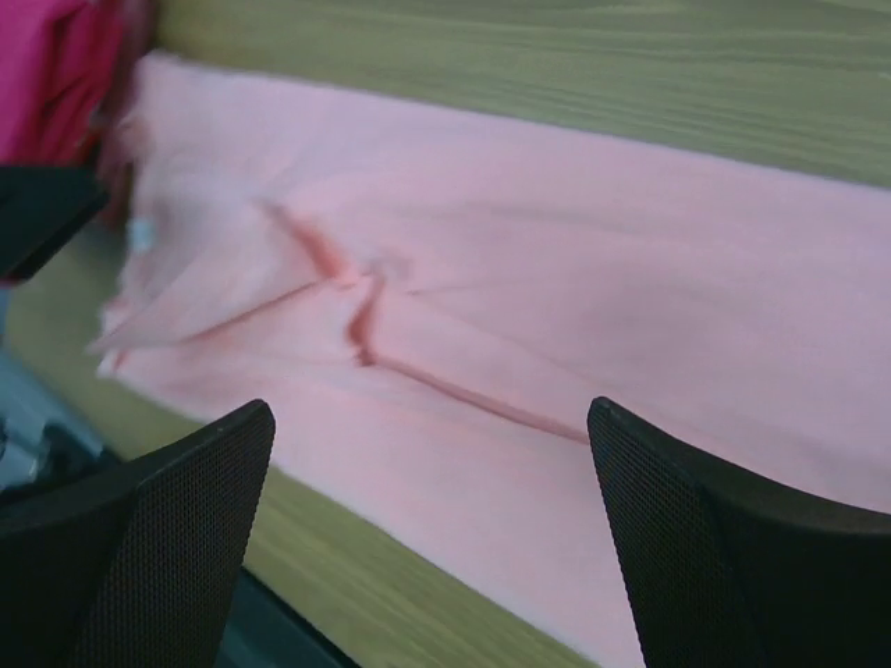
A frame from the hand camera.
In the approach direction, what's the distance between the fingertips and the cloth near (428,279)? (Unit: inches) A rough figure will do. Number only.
5
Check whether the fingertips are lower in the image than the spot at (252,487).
no
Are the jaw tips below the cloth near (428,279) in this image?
yes
